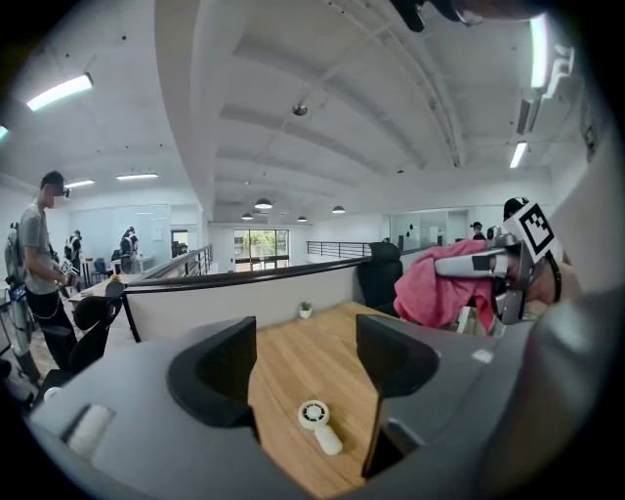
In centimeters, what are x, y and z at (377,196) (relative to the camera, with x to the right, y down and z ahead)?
(272.4, -206.5, 546.5)

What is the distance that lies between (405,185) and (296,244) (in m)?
5.499

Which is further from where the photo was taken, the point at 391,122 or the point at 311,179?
the point at 311,179

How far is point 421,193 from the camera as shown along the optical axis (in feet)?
14.104

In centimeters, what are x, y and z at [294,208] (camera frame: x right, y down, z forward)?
(-81.0, -208.2, 759.6)

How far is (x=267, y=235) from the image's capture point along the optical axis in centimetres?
719.8

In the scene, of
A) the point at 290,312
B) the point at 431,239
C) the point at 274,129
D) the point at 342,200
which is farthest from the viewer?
the point at 342,200

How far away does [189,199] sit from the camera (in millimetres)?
3987

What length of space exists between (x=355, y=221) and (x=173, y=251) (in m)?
7.385

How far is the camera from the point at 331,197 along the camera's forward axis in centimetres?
695.8

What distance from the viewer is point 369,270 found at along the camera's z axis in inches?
40.93

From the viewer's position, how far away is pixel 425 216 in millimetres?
4623

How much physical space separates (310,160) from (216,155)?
9.240 feet

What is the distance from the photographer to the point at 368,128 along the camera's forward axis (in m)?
2.773

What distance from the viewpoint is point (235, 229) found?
21.868 feet

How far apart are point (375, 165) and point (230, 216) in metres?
6.546

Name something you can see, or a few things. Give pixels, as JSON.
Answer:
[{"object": "cloth", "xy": [443, 292]}, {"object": "fan", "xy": [319, 426]}]

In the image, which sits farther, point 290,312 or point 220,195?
point 220,195
